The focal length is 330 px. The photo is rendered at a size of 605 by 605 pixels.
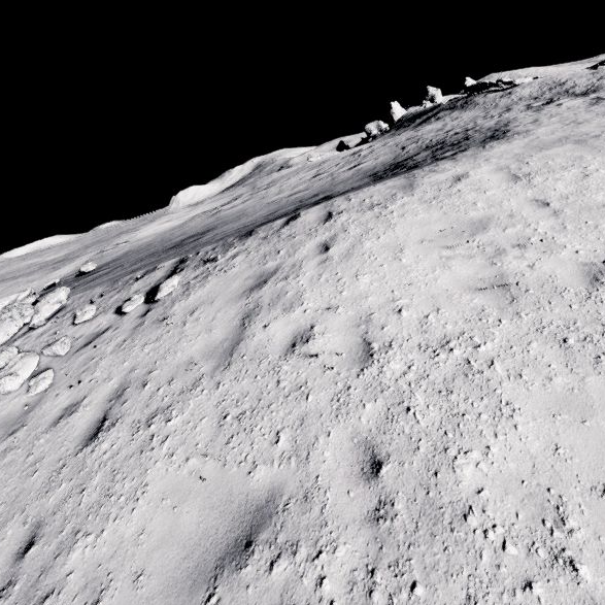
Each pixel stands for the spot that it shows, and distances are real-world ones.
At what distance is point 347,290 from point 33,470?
5344 millimetres

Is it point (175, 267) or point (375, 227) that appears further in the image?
point (175, 267)

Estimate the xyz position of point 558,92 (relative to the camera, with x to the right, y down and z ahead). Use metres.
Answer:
(16.99, -13.97, 21.86)

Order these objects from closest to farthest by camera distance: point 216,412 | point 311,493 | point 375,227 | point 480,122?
point 311,493 → point 216,412 → point 375,227 → point 480,122

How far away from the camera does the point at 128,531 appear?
3538mm

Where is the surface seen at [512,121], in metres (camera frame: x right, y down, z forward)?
(9.39, -8.10, 14.70)

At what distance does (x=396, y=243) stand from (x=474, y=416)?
11.8ft

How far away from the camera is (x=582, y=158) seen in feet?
23.8

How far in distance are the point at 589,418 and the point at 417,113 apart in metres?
47.3

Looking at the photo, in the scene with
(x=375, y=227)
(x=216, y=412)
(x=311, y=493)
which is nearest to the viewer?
(x=311, y=493)

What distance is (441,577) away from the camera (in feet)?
8.00

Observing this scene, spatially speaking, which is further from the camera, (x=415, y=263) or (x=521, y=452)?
(x=415, y=263)

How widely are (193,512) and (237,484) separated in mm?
521

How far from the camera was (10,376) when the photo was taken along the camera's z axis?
652cm

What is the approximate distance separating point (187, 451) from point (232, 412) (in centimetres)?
69

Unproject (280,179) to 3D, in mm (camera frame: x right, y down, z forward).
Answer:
(-1676, -9498, 25571)

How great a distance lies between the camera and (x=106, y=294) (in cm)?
876

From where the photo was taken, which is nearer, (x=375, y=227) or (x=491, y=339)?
(x=491, y=339)

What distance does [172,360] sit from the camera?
555 centimetres

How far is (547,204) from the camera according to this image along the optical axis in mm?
6087

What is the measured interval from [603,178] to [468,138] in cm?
906

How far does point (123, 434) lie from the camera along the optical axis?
4.65m

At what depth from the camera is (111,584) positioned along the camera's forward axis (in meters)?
3.18
